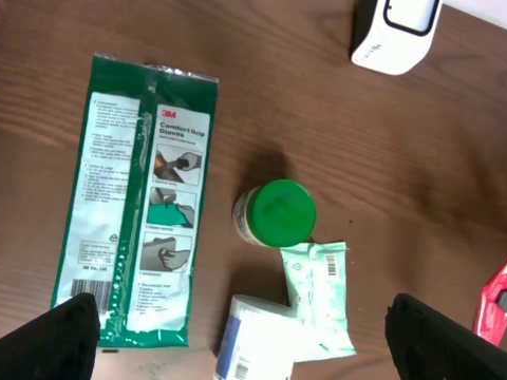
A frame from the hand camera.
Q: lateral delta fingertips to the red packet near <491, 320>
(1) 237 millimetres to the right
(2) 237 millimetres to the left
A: 1
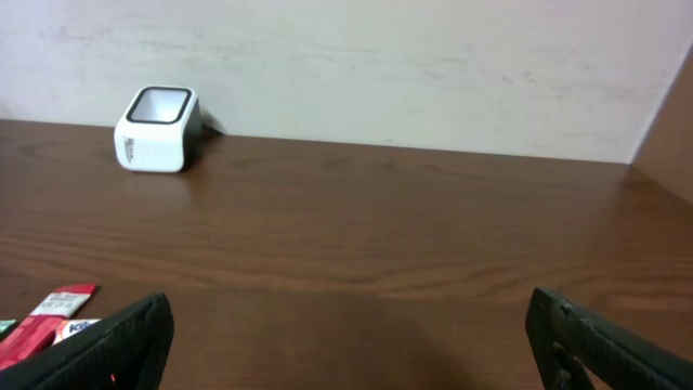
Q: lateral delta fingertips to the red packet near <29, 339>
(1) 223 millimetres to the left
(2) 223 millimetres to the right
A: 1
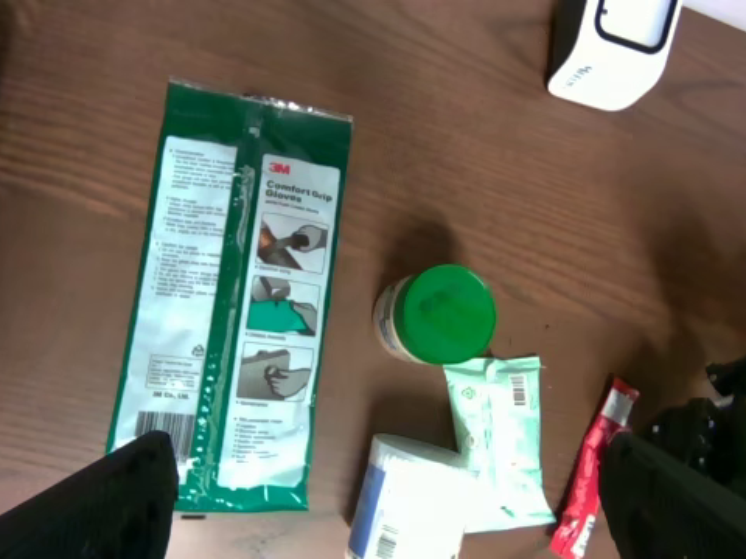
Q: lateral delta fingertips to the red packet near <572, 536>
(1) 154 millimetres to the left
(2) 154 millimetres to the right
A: 2
